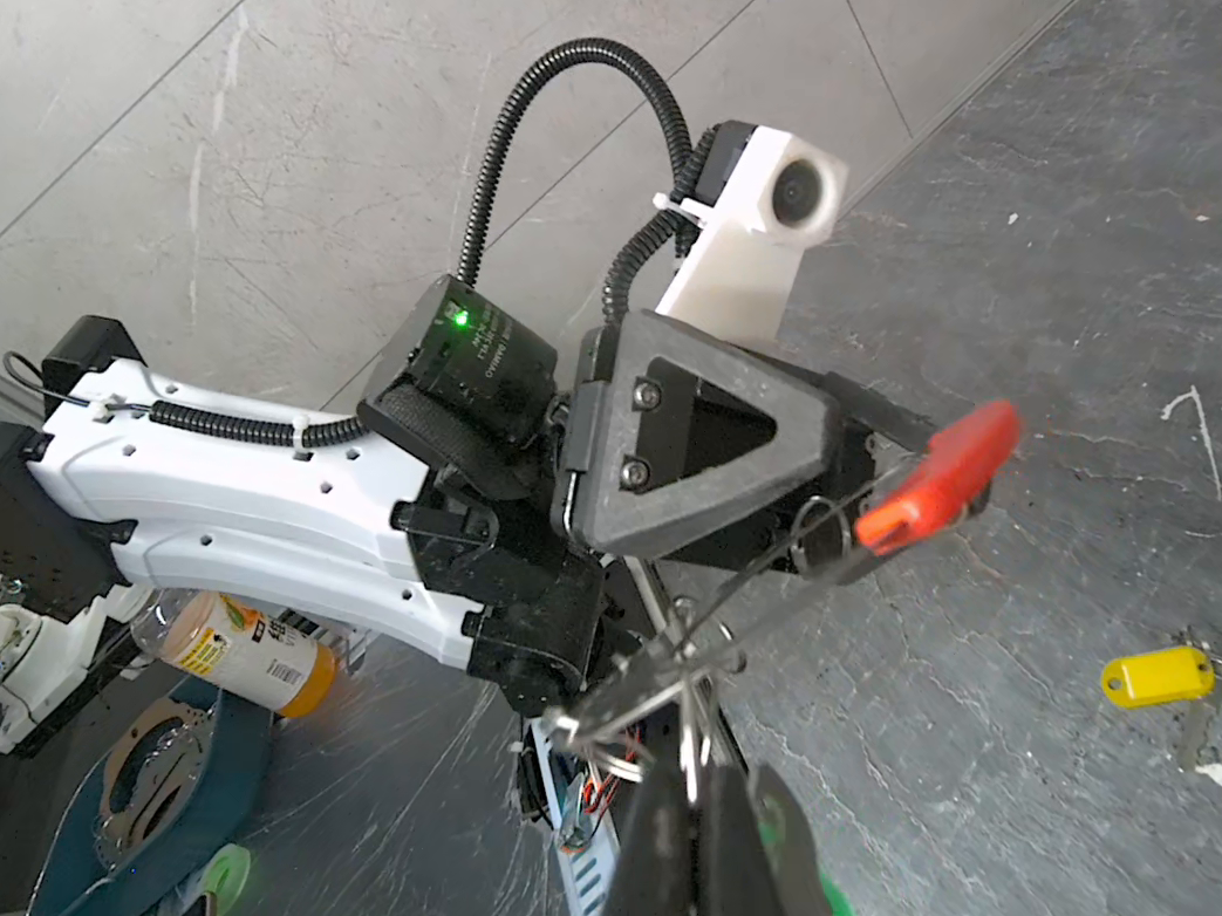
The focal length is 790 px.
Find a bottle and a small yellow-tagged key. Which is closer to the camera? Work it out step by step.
Bottle: pixel (220, 638), depth: about 69.2 cm
Small yellow-tagged key: pixel (1158, 678), depth: about 37.4 cm
Comparison: 37.4 < 69.2
Answer: small yellow-tagged key
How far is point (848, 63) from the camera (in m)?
0.770
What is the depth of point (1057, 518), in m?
0.452
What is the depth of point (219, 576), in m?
0.399
